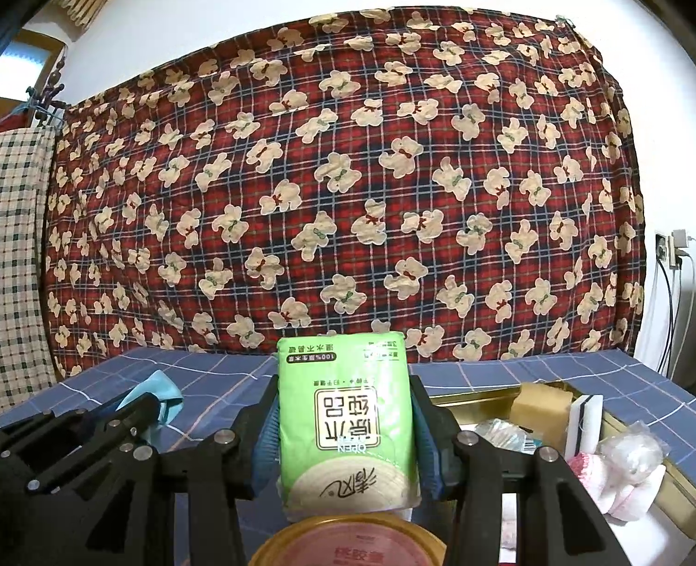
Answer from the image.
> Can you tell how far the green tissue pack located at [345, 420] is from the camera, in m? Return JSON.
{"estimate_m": 0.087}
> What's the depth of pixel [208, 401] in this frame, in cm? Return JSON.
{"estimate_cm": 33.7}
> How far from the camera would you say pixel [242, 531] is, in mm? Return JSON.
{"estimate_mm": 140}
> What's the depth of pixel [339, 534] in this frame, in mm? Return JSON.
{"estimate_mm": 106}
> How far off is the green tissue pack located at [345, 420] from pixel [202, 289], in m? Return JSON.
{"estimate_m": 0.499}
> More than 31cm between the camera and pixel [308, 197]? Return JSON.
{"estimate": true}
